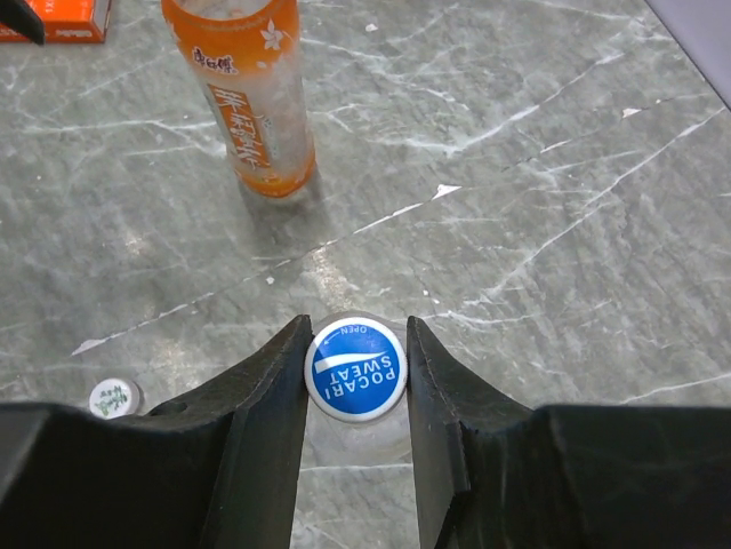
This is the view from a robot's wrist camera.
Q: If the orange-drink bottle at pixel x=240, y=45 and the white cap at pixel x=115, y=397 were swept rightward together in the camera's view, which of the orange-drink bottle at pixel x=240, y=45 or the white cap at pixel x=115, y=397 would be at the back, liable to be bumped from behind?
A: The white cap
Q: Under the convention that brightness falls off with distance from the lens in a depth image, which object shows up more brightly, the white cap at pixel x=115, y=397 or the orange-drink bottle at pixel x=240, y=45?
A: The orange-drink bottle
Q: Which way should the white cap at pixel x=115, y=397 be pushed to move it toward the middle of the photo, left or right?
A: Right
Q: If you average the pixel positions of the blue cap at pixel x=356, y=371 and the orange-drink bottle at pixel x=240, y=45, is the result to the left or right of the blue cap at pixel x=356, y=371?
A: Left
Q: After a quarter turn clockwise of the image, which of the orange-drink bottle at pixel x=240, y=45 or the white cap at pixel x=115, y=397 lies closer to the right edge?
A: The orange-drink bottle
